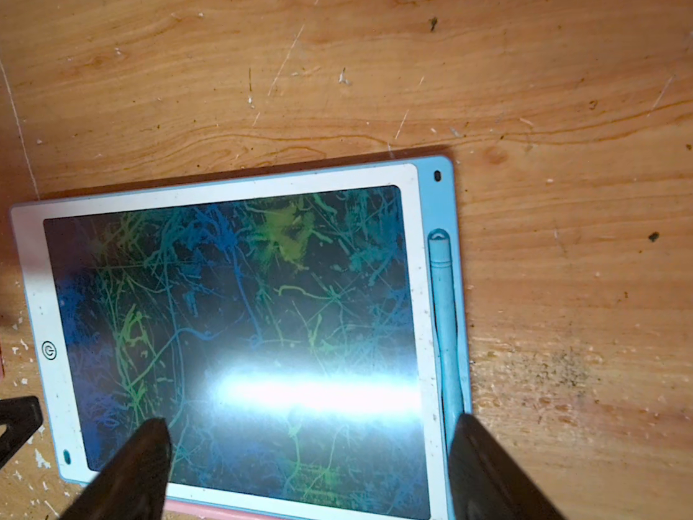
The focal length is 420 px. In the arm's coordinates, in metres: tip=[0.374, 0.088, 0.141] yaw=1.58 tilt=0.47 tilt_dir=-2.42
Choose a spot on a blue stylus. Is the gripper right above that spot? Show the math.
Blue stylus: pixel (446, 314)
Going straight down, the gripper lands at: (391, 284)
Gap right in the image ≈ 0.027 m
Gap up in the image ≈ -0.011 m
Image right, in the arm's axes = (cos(yaw), sin(yaw)) = (cos(1.58), sin(1.58)) = (-0.009, 1.000)
Image up, in the arm's axes = (-sin(yaw), cos(yaw)) = (-1.000, -0.009)
Move = gap right · image right + gap up · image up = 0.027 · (-0.009, 1.000) + (-0.011) · (-1.000, -0.009) = (0.011, 0.027) m
Target = tip + move = (0.374, 0.088) + (0.011, 0.027) = (0.385, 0.115) m
Distance to move = √(0.011² + 0.027²) = 0.029 m
Lined up (within 0.02 m)? 0.029 ≥ 0.02, so no
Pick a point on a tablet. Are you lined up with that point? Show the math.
Tablet: pixel (243, 322)
Going straight down, the gripper lands at: (391, 284)
Gap right in the image ≈ -0.083 m
Gap up in the image ≈ -0.029 m
Image right, in the arm's axes = (cos(yaw), sin(yaw)) = (cos(1.58), sin(1.58)) = (-0.009, 1.000)
Image up, in the arm's axes = (-sin(yaw), cos(yaw)) = (-1.000, -0.009)
Move = gap right · image right + gap up · image up = -0.083 · (-0.009, 1.000) + (-0.029) · (-1.000, -0.009) = (0.030, -0.083) m
Target = tip + move = (0.374, 0.088) + (0.030, -0.083) = (0.404, 0.005) m
Distance to move = √(0.030² + (-0.083)²) = 0.088 m
Lined up (within 0.02 m)? 0.088 ≥ 0.02, so no
